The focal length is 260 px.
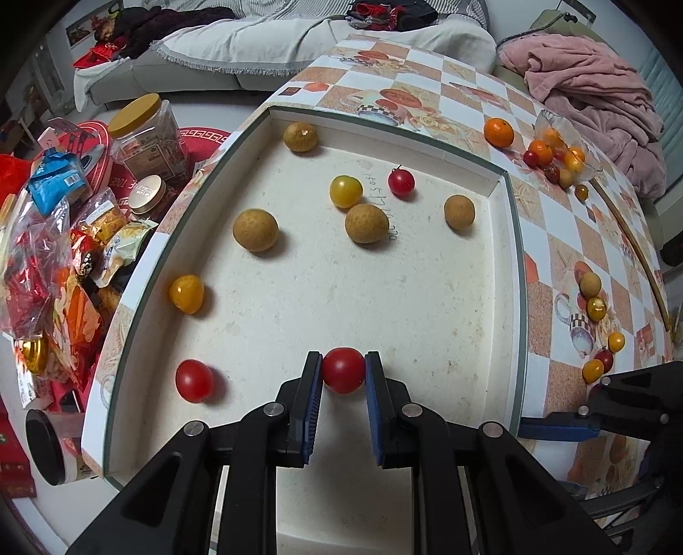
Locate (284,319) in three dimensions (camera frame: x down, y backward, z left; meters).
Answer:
(0.015, -0.145, 0.034)

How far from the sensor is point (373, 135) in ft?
0.606

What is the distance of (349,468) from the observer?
120 mm

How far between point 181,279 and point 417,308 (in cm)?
14.1

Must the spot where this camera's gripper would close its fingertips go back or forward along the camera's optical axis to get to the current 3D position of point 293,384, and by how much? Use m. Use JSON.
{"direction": "back", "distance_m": 0.033}

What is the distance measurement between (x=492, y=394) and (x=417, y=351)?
0.185 feet

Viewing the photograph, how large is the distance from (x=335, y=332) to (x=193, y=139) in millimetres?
600

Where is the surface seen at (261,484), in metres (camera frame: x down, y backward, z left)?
(0.046, -0.048, 0.020)

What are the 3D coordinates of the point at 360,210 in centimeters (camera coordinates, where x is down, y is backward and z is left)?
(-4.8, -14.9, -0.9)

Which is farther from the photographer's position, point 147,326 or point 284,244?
point 284,244

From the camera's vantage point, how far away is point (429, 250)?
0.171 metres

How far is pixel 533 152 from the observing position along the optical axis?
227 mm

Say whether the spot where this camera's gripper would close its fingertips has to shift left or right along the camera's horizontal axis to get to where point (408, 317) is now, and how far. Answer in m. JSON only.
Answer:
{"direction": "right", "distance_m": 0.038}

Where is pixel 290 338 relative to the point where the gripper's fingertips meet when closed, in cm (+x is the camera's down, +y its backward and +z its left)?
(-0.9, -1.2, 3.0)

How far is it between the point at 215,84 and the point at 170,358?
1.358 meters

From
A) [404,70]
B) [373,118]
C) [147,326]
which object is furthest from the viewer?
[404,70]

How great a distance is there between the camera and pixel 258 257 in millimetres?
158

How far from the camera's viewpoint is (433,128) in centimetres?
23.7

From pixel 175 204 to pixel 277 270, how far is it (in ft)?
0.381

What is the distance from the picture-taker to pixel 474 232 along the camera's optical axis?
0.604ft

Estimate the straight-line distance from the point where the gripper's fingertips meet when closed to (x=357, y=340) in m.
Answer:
0.018

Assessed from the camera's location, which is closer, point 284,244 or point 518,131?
point 284,244

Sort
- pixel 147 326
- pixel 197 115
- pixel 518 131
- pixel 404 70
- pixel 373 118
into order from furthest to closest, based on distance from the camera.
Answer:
pixel 197 115, pixel 404 70, pixel 518 131, pixel 373 118, pixel 147 326

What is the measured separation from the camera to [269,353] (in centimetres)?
13.8

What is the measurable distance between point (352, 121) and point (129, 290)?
0.215 meters

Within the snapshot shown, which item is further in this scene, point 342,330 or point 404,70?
point 404,70

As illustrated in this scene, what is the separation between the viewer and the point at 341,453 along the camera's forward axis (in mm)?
122
